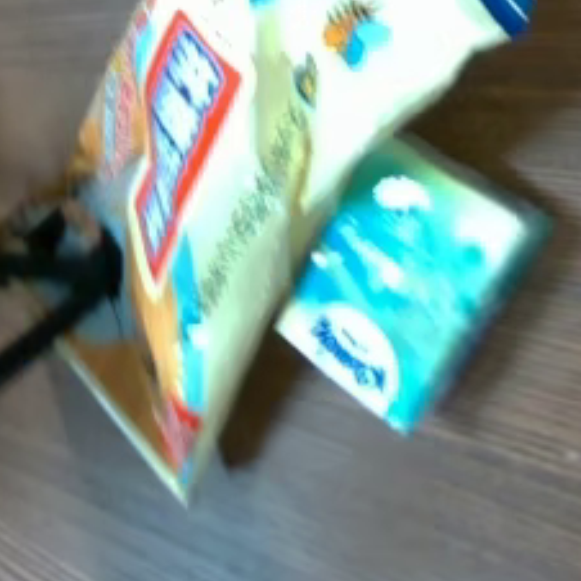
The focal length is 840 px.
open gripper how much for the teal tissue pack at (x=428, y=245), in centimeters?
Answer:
around 5.3 centimeters
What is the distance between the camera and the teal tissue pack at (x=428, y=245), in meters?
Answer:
around 0.233 meters
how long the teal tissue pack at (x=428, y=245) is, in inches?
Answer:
around 2.9 inches
